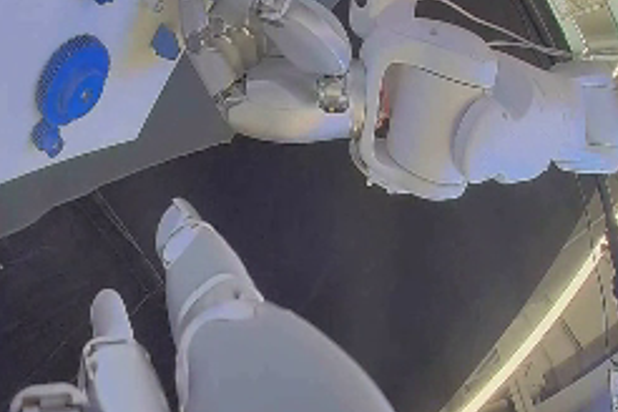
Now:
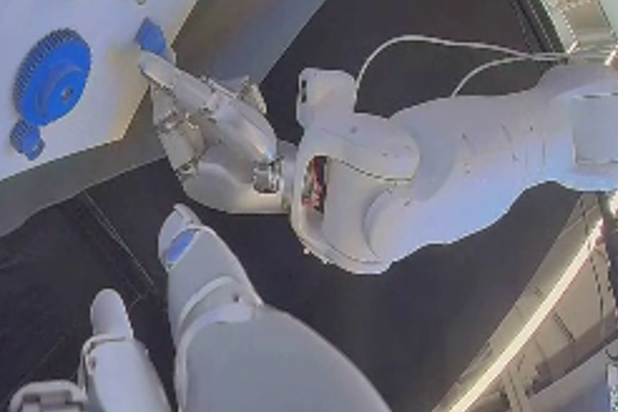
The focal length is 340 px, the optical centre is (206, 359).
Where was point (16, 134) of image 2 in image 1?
[37, 132]
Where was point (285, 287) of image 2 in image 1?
[289, 284]
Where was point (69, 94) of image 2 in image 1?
[88, 95]
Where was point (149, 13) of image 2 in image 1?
[164, 20]
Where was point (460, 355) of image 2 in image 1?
[466, 359]
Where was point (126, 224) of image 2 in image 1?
[135, 223]
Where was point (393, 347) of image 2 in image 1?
[399, 350]
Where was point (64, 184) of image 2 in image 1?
[80, 181]
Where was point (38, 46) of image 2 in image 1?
[61, 50]
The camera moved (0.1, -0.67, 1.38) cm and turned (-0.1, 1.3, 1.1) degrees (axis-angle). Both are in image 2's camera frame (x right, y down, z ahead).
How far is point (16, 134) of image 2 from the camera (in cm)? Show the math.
In image 1: (37, 132)
Lens distortion: too large to triangulate
Estimated depth ≈ 20.1 cm
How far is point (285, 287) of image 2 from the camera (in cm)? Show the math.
In image 1: (289, 284)
Lens distortion: too large to triangulate
Estimated depth ≈ 102.1 cm
